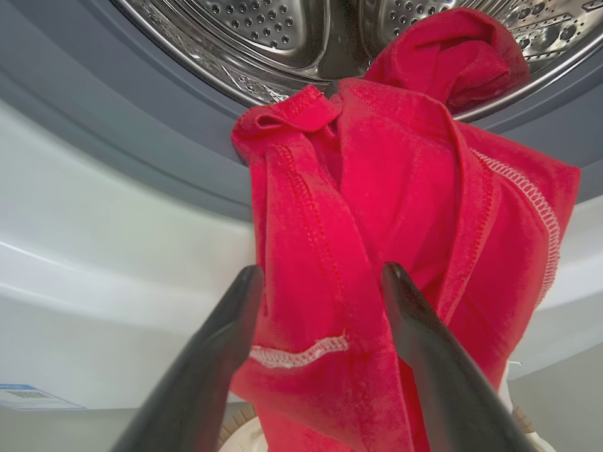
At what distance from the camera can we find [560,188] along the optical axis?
12.8 cm

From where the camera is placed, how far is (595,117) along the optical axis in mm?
153

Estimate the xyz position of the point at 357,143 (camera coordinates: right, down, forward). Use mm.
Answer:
(26, -38, 141)

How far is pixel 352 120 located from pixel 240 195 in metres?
0.064

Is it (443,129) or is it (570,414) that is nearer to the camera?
(443,129)

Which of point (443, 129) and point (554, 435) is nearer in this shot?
point (443, 129)

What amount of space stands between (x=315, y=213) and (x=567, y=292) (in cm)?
18.1

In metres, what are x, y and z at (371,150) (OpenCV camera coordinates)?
(0.032, -0.034, 0.140)

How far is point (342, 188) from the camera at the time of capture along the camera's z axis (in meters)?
0.135

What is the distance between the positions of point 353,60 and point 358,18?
52mm

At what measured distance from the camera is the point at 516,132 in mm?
177

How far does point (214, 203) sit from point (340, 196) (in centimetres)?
6.1

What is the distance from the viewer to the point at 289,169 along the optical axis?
132mm

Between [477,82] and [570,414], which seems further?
[570,414]

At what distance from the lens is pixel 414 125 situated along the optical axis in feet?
0.483

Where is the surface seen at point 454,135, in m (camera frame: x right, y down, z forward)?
(0.069, -0.041, 0.134)

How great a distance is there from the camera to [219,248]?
166 millimetres

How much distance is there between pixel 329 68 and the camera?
46.1 centimetres

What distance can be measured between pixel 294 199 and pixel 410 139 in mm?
61

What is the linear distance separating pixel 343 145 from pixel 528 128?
124 millimetres

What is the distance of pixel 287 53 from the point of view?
45.4 centimetres
